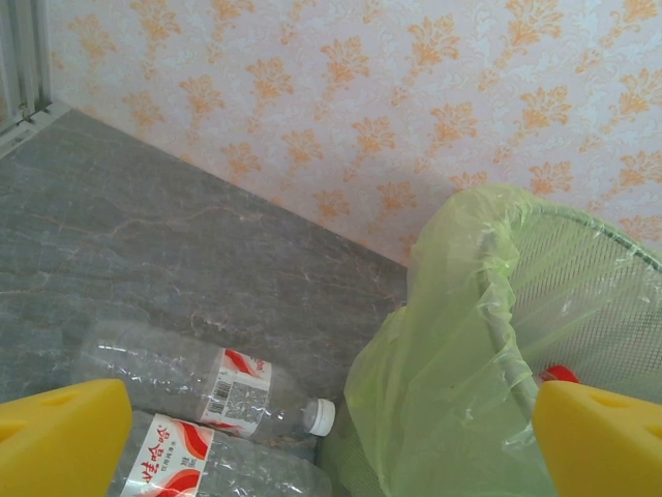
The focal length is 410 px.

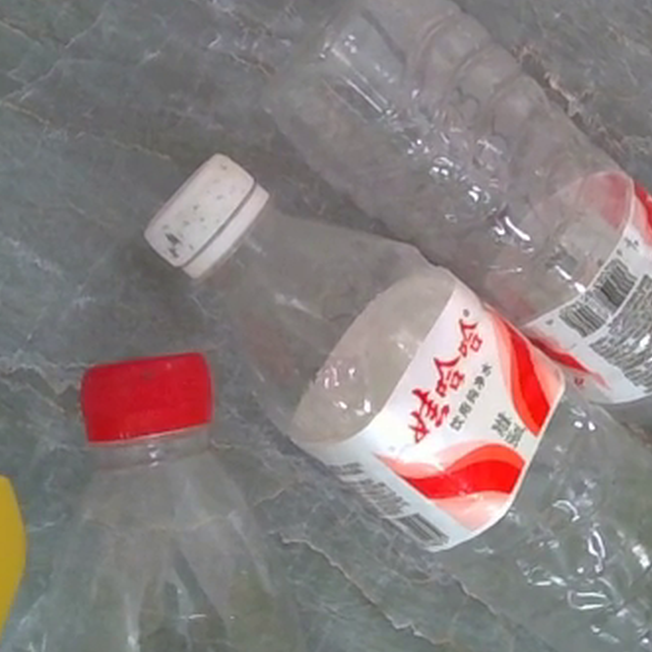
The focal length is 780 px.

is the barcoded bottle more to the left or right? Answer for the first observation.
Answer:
Left
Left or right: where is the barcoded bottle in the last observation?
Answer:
Right
